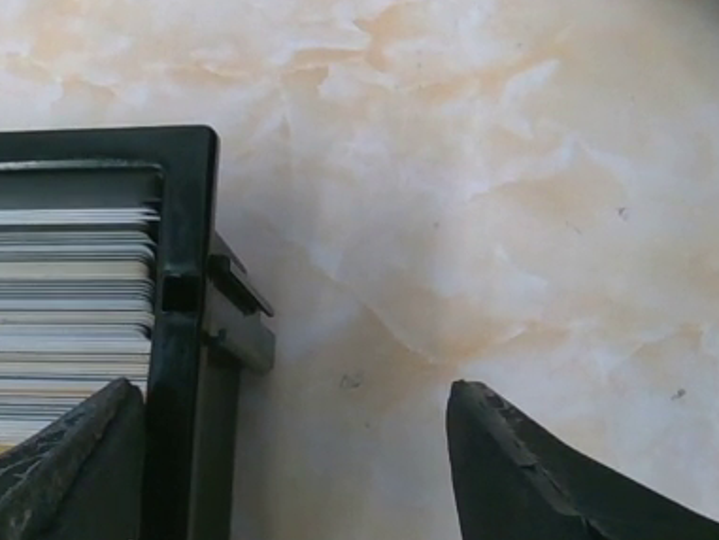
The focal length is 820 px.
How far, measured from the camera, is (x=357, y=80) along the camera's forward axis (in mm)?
248

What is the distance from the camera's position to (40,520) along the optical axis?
90mm

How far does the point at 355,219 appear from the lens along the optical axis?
23.7 centimetres

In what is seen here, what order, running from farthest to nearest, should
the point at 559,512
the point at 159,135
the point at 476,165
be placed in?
the point at 476,165, the point at 159,135, the point at 559,512

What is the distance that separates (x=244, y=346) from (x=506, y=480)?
0.095 meters

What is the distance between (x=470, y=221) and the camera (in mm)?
234

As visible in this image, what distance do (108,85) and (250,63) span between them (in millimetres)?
46

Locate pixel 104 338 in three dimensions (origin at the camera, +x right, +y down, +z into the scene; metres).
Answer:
(-0.057, 0.015, 0.180)

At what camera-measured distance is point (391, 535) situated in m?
0.215

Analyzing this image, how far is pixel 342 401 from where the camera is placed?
224 millimetres

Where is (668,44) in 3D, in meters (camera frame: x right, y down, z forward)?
(0.090, -0.066, 0.243)

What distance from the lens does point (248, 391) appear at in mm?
227

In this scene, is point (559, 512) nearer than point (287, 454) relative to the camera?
Yes

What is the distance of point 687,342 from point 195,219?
139 mm

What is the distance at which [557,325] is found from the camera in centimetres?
22.5

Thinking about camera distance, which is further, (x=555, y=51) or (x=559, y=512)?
(x=555, y=51)

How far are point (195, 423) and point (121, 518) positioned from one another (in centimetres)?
2.6

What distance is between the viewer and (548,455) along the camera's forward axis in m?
0.105

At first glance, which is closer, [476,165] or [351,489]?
[351,489]

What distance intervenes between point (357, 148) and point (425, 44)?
39 millimetres

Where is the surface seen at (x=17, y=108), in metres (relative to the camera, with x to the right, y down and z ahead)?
(-0.109, -0.051, 0.255)

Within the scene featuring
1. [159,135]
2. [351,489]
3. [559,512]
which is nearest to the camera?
[559,512]

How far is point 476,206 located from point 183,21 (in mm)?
110
